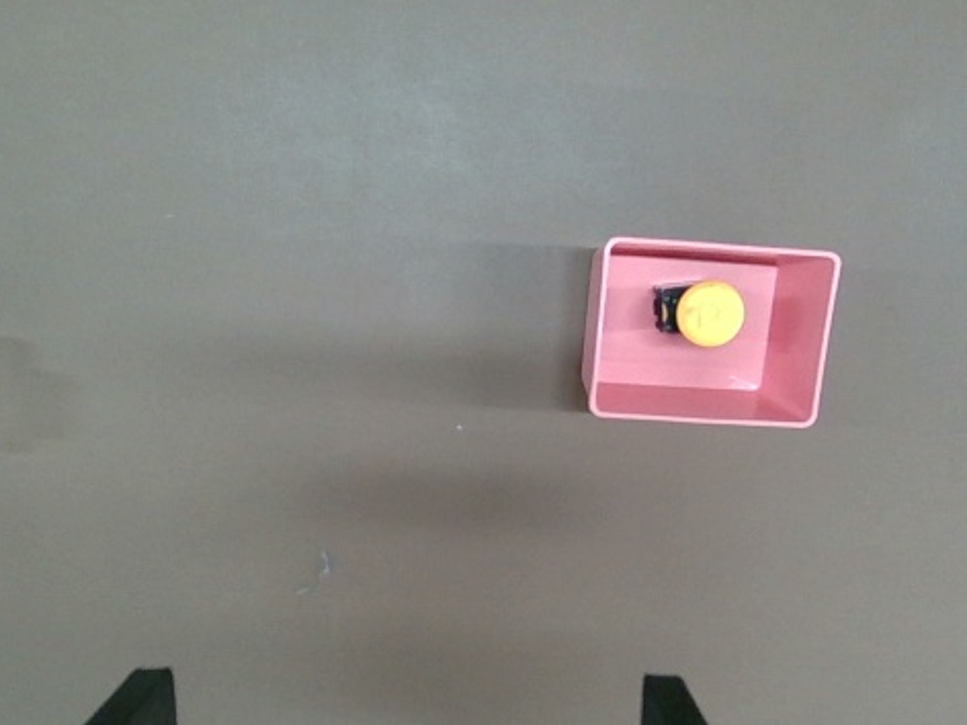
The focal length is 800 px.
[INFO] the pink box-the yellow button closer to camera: the yellow button
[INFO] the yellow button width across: 0.039 m
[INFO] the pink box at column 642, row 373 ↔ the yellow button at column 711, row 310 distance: 0.104 m
